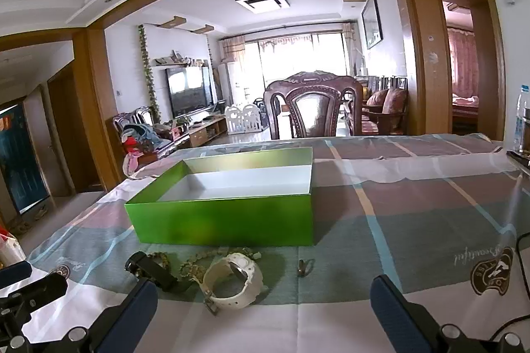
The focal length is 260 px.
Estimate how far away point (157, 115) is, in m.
3.770
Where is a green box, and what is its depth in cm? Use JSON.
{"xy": [249, 199], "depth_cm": 30.3}
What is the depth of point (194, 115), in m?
4.594
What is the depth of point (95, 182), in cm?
332.7
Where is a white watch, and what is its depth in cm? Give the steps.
Location: (219, 268)
Edge pixels: (215, 305), (250, 258)
Span in pixels = sqrt((250 - 215)^2 + (305 - 258)^2) = 59 px
Real span ≈ 5.9 cm
Depth = focal length * real span / span in pixels = 260 * 5.9 / 59 = 26.0 cm
